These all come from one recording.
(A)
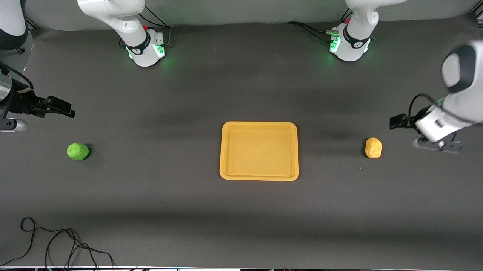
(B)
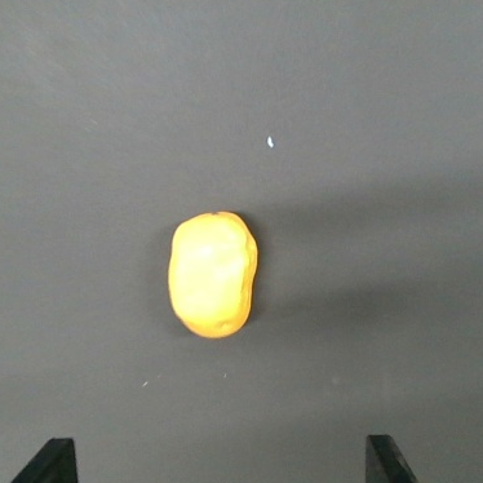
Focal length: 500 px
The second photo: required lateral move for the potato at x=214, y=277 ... Left
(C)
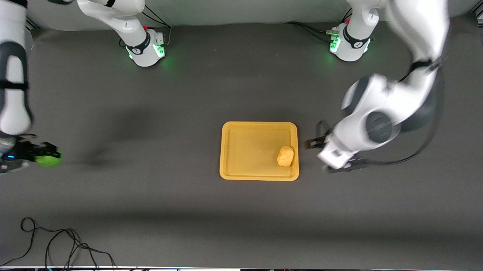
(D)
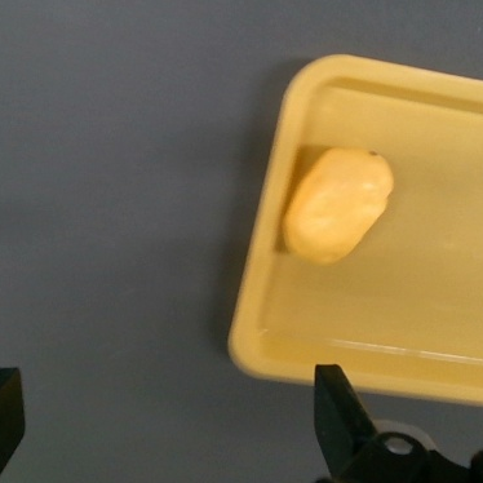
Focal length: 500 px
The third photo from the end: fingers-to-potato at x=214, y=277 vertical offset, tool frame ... Up by 1.9 inches
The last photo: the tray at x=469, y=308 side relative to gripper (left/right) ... Right
